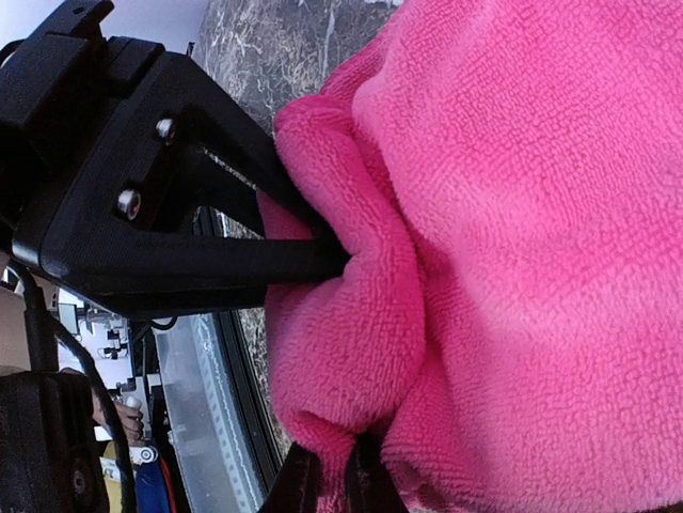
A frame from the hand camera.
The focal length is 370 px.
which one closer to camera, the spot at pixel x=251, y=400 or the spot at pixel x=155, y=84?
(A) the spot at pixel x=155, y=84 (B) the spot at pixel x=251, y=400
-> (A) the spot at pixel x=155, y=84
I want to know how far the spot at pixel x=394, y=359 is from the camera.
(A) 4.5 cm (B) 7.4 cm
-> (B) 7.4 cm
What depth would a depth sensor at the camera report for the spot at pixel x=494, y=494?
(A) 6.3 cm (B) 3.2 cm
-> (A) 6.3 cm
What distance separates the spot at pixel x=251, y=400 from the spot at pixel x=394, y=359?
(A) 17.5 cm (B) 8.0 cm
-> (A) 17.5 cm
